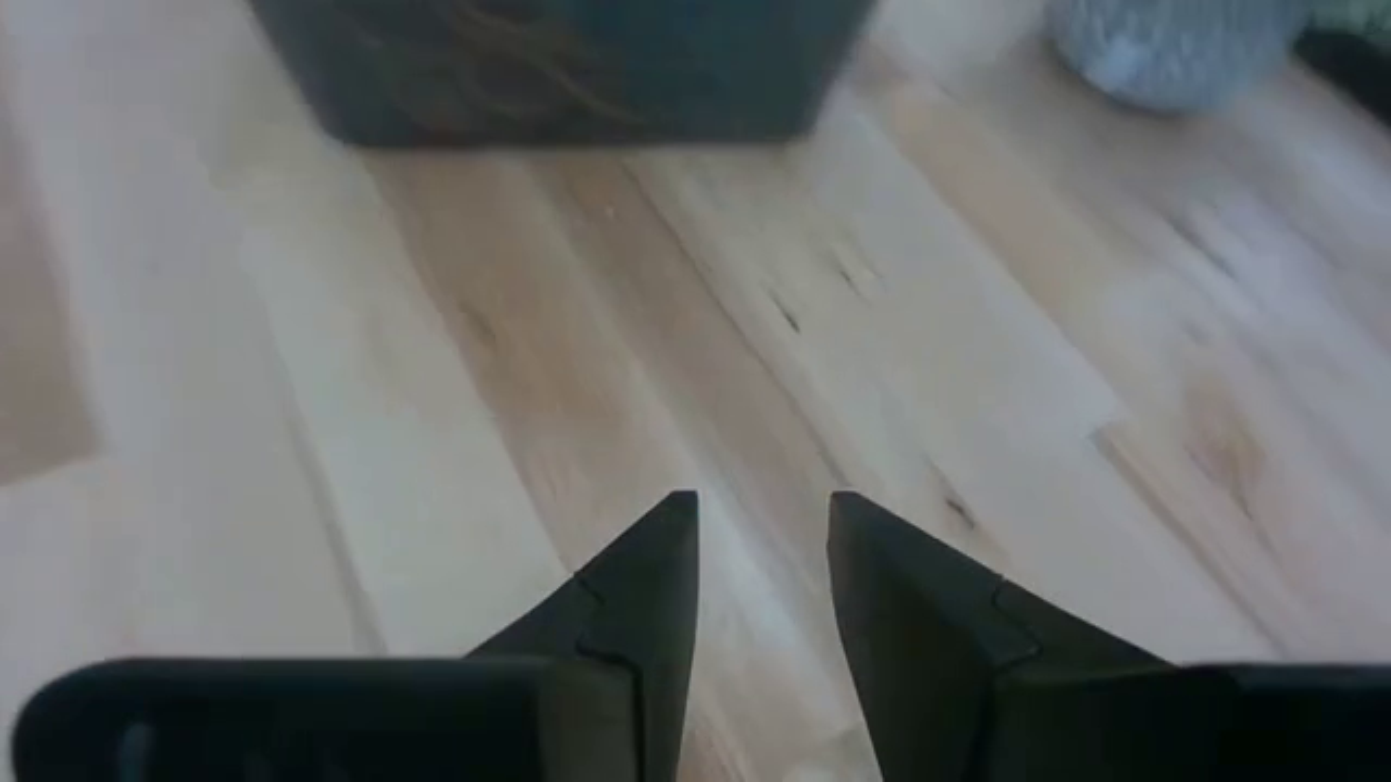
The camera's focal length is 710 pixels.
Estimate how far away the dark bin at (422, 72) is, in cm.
21.7
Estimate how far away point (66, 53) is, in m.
0.23
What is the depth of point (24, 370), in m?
0.18
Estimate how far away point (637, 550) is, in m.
0.08
